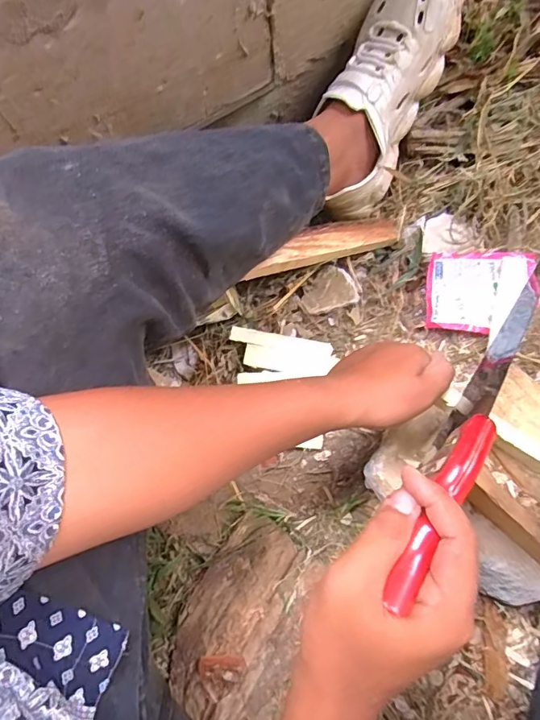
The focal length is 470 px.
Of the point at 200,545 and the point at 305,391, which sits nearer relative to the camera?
the point at 305,391

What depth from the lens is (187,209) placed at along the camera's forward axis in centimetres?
37.5

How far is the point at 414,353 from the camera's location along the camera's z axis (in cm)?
41.2

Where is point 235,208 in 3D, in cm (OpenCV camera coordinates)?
(-3.1, -13.7, 42.5)

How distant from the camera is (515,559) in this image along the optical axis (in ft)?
1.539

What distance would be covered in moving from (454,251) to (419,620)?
1.611 ft

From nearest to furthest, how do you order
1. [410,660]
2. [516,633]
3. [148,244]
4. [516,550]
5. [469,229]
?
[410,660] → [148,244] → [516,550] → [516,633] → [469,229]

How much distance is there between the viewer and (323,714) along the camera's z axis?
0.767 ft

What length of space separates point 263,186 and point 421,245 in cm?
26.7

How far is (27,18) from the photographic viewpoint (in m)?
0.415

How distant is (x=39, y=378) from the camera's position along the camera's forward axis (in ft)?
0.950

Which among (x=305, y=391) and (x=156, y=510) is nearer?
(x=156, y=510)

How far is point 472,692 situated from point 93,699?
0.432m

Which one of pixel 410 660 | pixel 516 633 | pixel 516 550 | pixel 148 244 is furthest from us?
pixel 516 633

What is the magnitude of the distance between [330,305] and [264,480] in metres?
0.238

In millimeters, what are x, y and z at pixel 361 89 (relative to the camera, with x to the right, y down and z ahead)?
(106, -314, 548)

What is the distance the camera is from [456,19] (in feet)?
1.778

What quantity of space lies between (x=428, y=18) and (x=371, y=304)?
32.7 cm

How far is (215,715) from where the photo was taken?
1.635 ft

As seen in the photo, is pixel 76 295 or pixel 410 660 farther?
pixel 76 295

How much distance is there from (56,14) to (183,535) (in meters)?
0.550

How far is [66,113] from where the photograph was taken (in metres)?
0.501

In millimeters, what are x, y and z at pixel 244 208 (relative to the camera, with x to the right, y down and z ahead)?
(-23, -139, 434)
